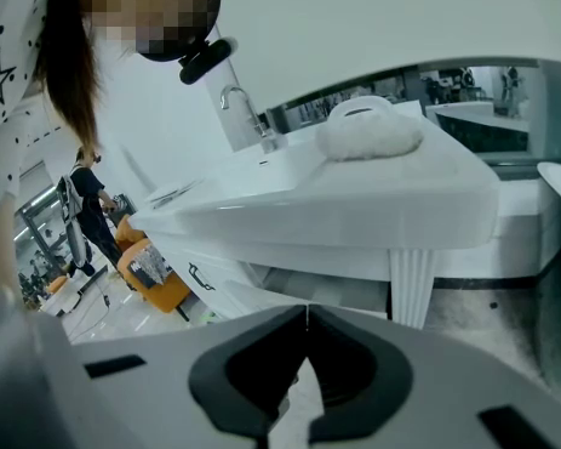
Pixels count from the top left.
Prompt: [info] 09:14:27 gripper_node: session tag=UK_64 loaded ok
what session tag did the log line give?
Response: UK_64

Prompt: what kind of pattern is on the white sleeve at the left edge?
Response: small black stars and dots

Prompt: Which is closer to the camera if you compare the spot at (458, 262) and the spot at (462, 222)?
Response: the spot at (462, 222)

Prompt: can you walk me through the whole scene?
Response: a white counter with a basin and a curved metal faucet fills the middle, with a fluffy white item resting on top and a mirror behind it. on the left, someone in dark clothes stands by some orange furniture, and a person with long brown hair is partly in view up close. the gripper's black and grey parts show along the bottom.

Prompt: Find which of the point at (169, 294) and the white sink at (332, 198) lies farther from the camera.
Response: the point at (169, 294)

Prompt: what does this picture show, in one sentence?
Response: a tilted wide-angle view of a bright room with a white washbasin counter, a mirror and a couple of people off to the left.

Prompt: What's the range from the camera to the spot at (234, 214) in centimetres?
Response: approximately 20.1 cm

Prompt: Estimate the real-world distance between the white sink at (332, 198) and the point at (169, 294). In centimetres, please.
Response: approximately 131.4 cm

